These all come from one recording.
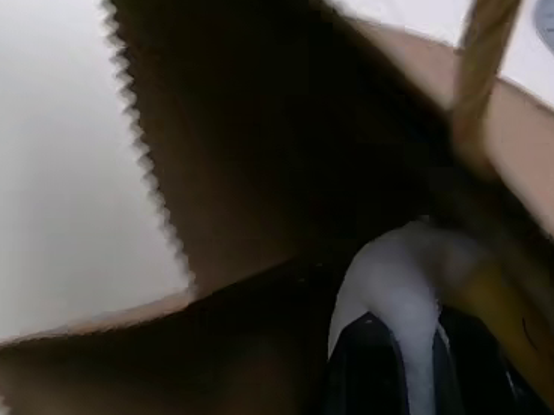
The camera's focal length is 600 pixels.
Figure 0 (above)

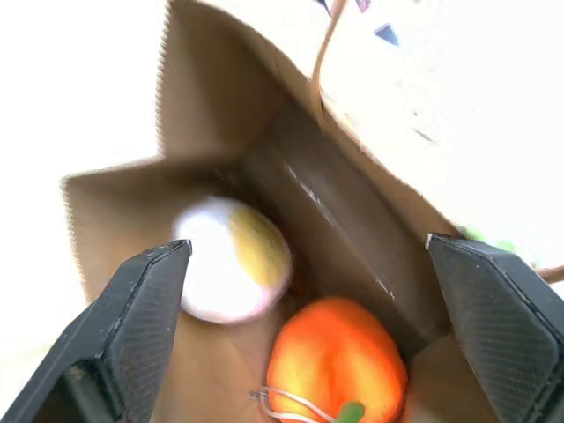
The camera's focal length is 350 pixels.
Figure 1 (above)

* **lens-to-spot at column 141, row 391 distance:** 6.8 centimetres
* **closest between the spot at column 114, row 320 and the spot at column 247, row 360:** the spot at column 114, row 320
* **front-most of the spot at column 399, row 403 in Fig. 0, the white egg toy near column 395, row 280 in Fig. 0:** the spot at column 399, row 403 in Fig. 0
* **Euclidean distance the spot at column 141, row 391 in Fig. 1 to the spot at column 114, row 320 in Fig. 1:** 1.8 centimetres
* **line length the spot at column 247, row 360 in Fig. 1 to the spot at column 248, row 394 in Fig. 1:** 1.7 centimetres
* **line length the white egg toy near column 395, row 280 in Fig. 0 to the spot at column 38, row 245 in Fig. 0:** 16.5 centimetres
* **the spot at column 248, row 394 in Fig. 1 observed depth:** 17.5 centimetres
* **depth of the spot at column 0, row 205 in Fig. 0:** 22.8 centimetres
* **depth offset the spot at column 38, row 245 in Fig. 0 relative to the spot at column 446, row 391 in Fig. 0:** 15.1 centimetres
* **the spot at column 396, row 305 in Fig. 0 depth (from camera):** 8.2 centimetres
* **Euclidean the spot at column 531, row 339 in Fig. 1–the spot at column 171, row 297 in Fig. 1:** 7.6 centimetres
